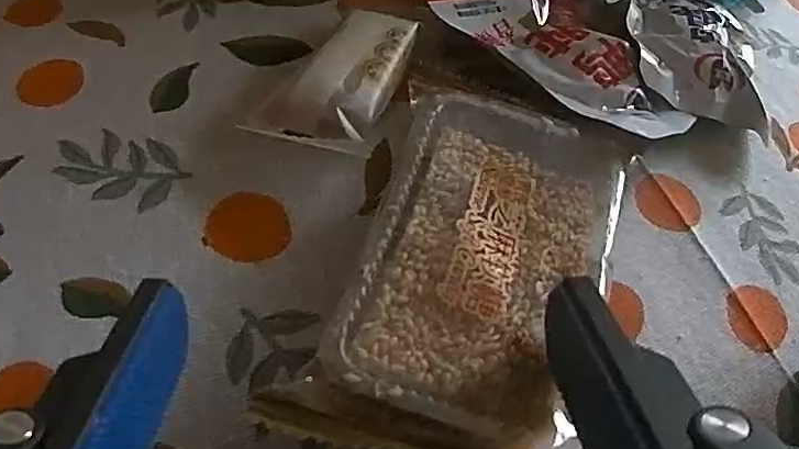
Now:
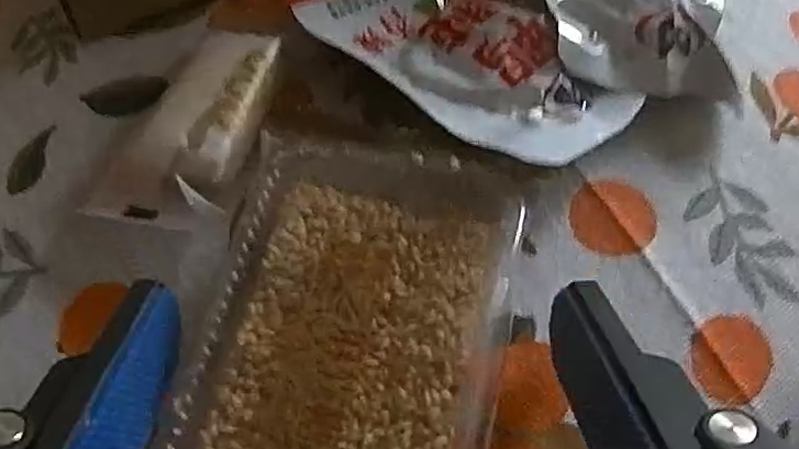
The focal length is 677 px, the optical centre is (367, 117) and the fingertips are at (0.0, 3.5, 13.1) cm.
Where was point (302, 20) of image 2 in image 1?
[437, 12]
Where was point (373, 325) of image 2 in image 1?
[517, 235]
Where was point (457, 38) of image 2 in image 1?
[559, 48]
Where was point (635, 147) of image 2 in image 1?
[683, 157]
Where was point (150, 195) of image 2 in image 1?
[305, 124]
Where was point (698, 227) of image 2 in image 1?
[731, 221]
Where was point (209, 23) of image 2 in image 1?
[341, 6]
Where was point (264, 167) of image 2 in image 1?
[417, 111]
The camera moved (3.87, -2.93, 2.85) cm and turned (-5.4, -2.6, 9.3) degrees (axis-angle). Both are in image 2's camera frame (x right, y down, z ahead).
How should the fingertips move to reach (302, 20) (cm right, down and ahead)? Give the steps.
In image 1: (437, 12)
Lens distortion: small
Without the rotation = (437, 12) rotated by (5.4, 2.6, -9.3) degrees = (446, -68)
Disparity in x = 446 − 302 = 144 px
Pixels from centre = 446 − 367 = 79 px
Depth = (focal length × move right − pixels from centre × move ahead) / disparity = (677 × 3.87 − 79 × 2.85) / 144 = (2619.99 − 225.15) / 144 = 2394.84 / 144 = 16.6 cm
Right of the camera = (x − centre x) × depth / focal length = (302 − 367) × 16.6 / 677 = -1.6 cm
Down from the camera = (y − centre y) × depth / focal length = (20 − 117) × 16.6 / 677 = -2.4 cm
From the fingertips = (right, down, depth) − fingertips = (-1.6, -2.4, 16.6) − (0.0, 3.5, 13.1) = (-1.6, -5.9, 3.5) cm
Is that point where the fingertips would close? no
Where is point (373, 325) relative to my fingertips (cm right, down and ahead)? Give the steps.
In image 1: (517, 235)
Lens distortion: small
Without the rotation = (517, 235) rotated by (5.4, 2.6, -9.3) degrees = (560, 143)
Disparity in x = 560 − 373 = 187 px
Pixels from centre = 560 − 367 = 193 px
Depth = (focal length × move right − pixels from centre × move ahead) / disparity = (677 × 3.87 − 193 × 2.85) / 187 = (2619.99 − 550.05) / 187 = 2069.94 / 187 = 11.1 cm
Right of the camera = (x − centre x) × depth / focal length = (373 − 367) × 11.1 / 677 = 0.1 cm
Down from the camera = (y − centre y) × depth / focal length = (325 − 117) × 11.1 / 677 = 3.4 cm
From the fingertips = (right, down, depth) − fingertips = (0.1, 3.4, 11.1) − (0.0, 3.5, 13.1) = (0.1, -0.1, -2.0) cm
Is that point where the fingertips would close? yes
